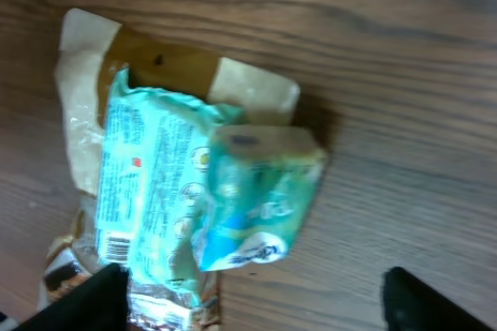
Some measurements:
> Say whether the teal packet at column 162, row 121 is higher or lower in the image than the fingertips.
In the image, the teal packet at column 162, row 121 appears higher than the fingertips.
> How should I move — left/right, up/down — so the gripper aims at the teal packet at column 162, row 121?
For the TCP to aim directly at the teal packet at column 162, row 121, the required in-plane correction is 5.2cm to the left and 1.4cm up.
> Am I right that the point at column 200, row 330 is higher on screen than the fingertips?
No.
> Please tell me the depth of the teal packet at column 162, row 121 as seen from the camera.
The distance from the camera to the teal packet at column 162, row 121 is 17.4cm.
